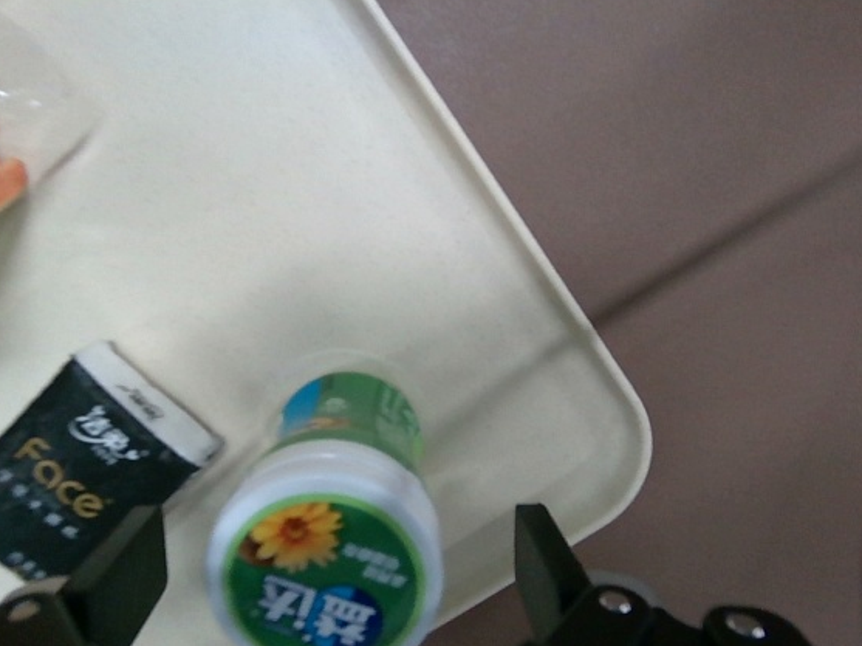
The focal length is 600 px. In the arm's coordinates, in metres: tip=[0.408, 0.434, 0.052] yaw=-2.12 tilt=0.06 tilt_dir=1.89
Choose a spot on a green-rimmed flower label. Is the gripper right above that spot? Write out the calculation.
Green-rimmed flower label: pixel (322, 575)
Spot straight below the gripper: (345, 511)
Error right in the image ≈ -0.003 m
Error up in the image ≈ -0.003 m
Image right, in the arm's axes = (cos(yaw), sin(yaw)) = (cos(-2.12), sin(-2.12)) = (-0.522, -0.853)
Image up, in the arm's axes = (-sin(yaw), cos(yaw)) = (0.853, -0.522)
Move = error right * image right + error up * image up = -0.003 * (-0.522, -0.853) + (-0.003) * (0.853, -0.522) = (-0.001, 0.004) m
New position = tip + move = (0.408, 0.434) + (-0.001, 0.004) = (0.407, 0.438) m
Length of the move = sqrt((-0.001)^2 + 0.004^2) = 0.004 m
Lined up (within 0.02 m)? 0.004 < 0.02, so yes
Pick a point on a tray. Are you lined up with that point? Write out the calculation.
Tray: pixel (274, 203)
Spot straight below the gripper: (345, 511)
Error right in the image ≈ -0.027 m
Error up in the image ≈ 0.079 m
Image right, in the arm's axes = (cos(yaw), sin(yaw)) = (cos(-2.12), sin(-2.12)) = (-0.522, -0.853)
Image up, in the arm's axes = (-sin(yaw), cos(yaw)) = (0.853, -0.522)
Move = error right * image right + error up * image up = -0.027 * (-0.522, -0.853) + 0.079 * (0.853, -0.522) = (0.081, -0.018) m
New position = tip + move = (0.408, 0.434) + (0.081, -0.018) = (0.489, 0.416) m
Length of the move = sqrt(0.081^2 + (-0.018)^2) = 0.083 m
Lined up (within 0.02 m)? 0.083 >= 0.02, so no
